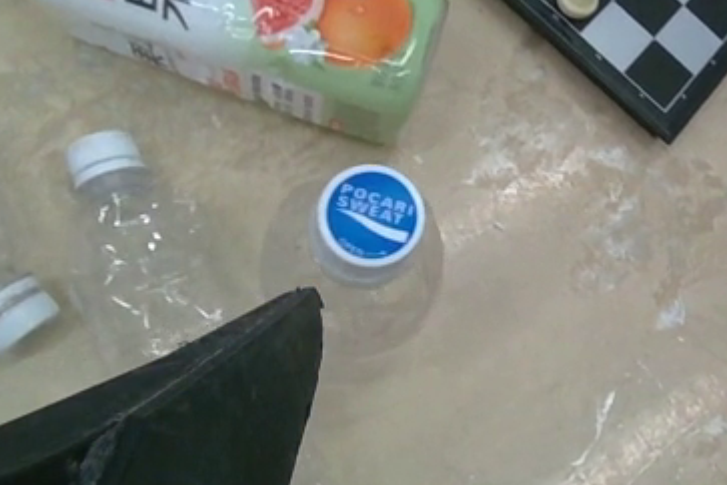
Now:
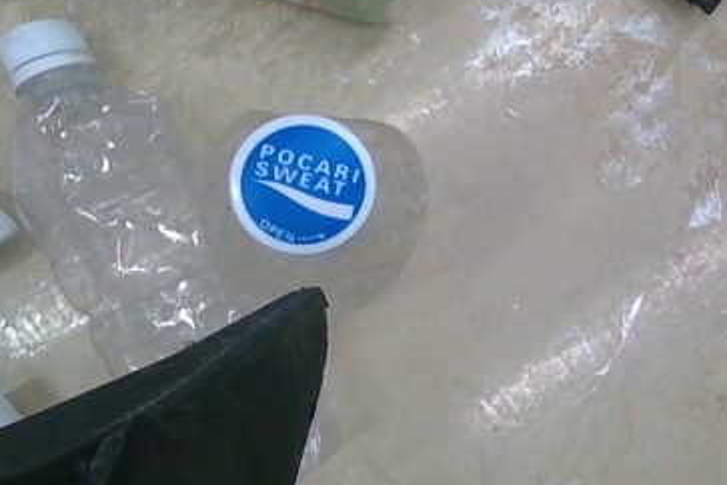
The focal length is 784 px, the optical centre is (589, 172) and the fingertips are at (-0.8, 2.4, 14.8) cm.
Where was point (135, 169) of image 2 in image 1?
[170, 259]
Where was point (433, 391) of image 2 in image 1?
[423, 477]
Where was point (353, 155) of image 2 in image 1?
[409, 195]
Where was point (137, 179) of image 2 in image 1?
[171, 267]
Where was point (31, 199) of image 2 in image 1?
[82, 281]
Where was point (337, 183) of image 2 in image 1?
[396, 215]
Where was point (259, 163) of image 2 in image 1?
[340, 197]
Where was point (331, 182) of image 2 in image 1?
[392, 213]
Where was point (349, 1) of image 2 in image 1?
[369, 122]
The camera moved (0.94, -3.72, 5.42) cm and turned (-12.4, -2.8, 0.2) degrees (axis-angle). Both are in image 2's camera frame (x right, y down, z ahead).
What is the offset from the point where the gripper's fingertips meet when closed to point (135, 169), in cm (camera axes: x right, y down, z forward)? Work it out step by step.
Same point in image 1: (170, 259)
Lens distortion: small
With the camera's turn undone = (170, 259) rotated by (12.4, 2.8, -0.2) degrees = (218, 90)
Parallax in x = 218 - 135 = 83 px
Pixels from centre = 218 - 589 = -371 px
Depth = (focal length · move right - pixels from centre · move ahead) / parallax = (784 · 0.94 - (-371) · 5.42) / 83 = (736.96 - (-2010.82)) / 83 = 2747.78 / 83 = 33.1 cm
Right of the camera ≈ -19.4 cm
Down from the camera ≈ -0.1 cm
Offset = (right, down, depth) - fingertips = (-19.4, -0.1, 33.1) - (-0.8, 2.4, 14.8) = (-18.6, -2.5, 18.3) cm
Would the fingertips close on that exact spot? no
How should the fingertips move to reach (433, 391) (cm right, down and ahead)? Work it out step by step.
Same point in image 1: (423, 477)
Lens distortion: small
With the camera's turn undone = (423, 477) rotated by (12.4, 2.8, -0.2) degrees = (472, 293)
Parallax in y = 293 - 391 = -98 px
Pixels from centre = 293 - 172 = 121 px
Depth = (focal length · move down - pixels from centre · move ahead) / parallax = (784 · (-3.72) - 121 · 5.42) / (-98) = (-2916.48 - 655.82) / (-98) = -3572.3 / (-98) = 36.5 cm
Right of the camera = (x - centre x) · depth / focal length = (433 - 589) · 36.5 / 784 = -7.3 cm
Down from the camera = (y - centre y) · depth / focal length = (391 - 172) · 36.5 / 784 = 10.2 cm
Offset = (right, down, depth) - fingertips = (-7.3, 10.2, 36.5) - (-0.8, 2.4, 14.8) = (-6.5, 7.8, 21.7) cm
Would the fingertips close on that exact spot? no
